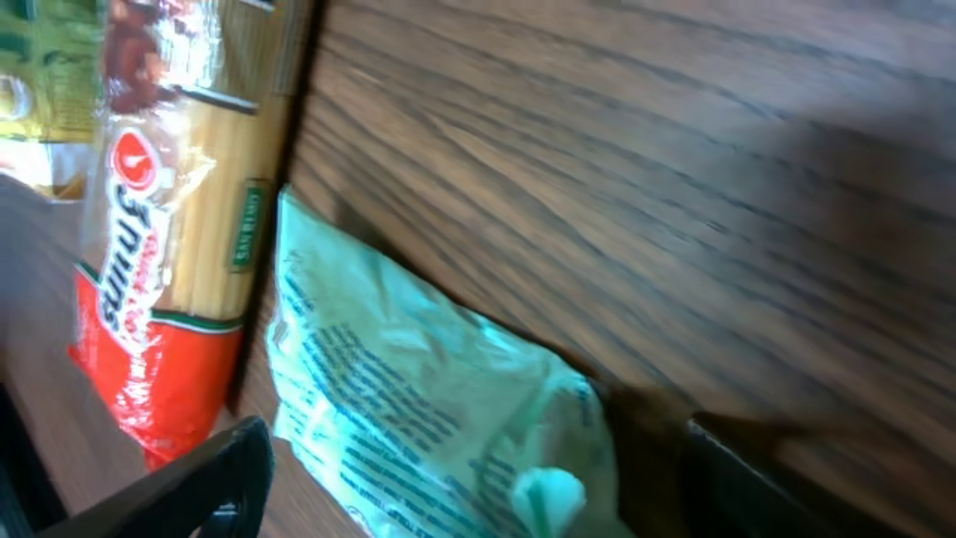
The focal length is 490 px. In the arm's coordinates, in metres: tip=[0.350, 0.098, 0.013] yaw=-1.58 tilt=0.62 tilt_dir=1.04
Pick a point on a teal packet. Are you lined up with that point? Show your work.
Teal packet: at (433, 404)
Where the gripper would land if lowered vertically: (472, 444)
Gap right in the image ≈ -0.010 m
Gap up in the image ≈ 0.006 m
Image right, in the arm's axes = (cos(yaw), sin(yaw)) = (cos(-1.58), sin(-1.58)) = (-0.009, -1.000)
Image up, in the arm's axes = (-sin(yaw), cos(yaw)) = (1.000, -0.009)
Move = gap right × image right + gap up × image up = -0.010 × (-0.009, -1.000) + 0.006 × (1.000, -0.009) = (0.006, 0.010) m
New position = tip + move = (0.350, 0.098) + (0.006, 0.010) = (0.356, 0.108) m
Distance to move = √(0.006² + 0.010²) = 0.012 m
Lined up (within 0.02 m)? 0.012 < 0.02, so yes
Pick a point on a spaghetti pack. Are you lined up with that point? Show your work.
Spaghetti pack: at (178, 224)
Where the gripper would land if lowered vertically: (472, 444)
Gap right in the image ≈ -0.109 m
Gap up in the image ≈ 0.040 m
Image right, in the arm's axes = (cos(yaw), sin(yaw)) = (cos(-1.58), sin(-1.58)) = (-0.009, -1.000)
Image up, in the arm's axes = (-sin(yaw), cos(yaw)) = (1.000, -0.009)
Move = gap right × image right + gap up × image up = -0.109 × (-0.009, -1.000) + 0.040 × (1.000, -0.009) = (0.041, 0.109) m
New position = tip + move = (0.350, 0.098) + (0.041, 0.109) = (0.391, 0.207) m
Distance to move = √(0.041² + 0.109²) = 0.116 m
Lined up (within 0.02 m)? 0.116 ≥ 0.02, so no
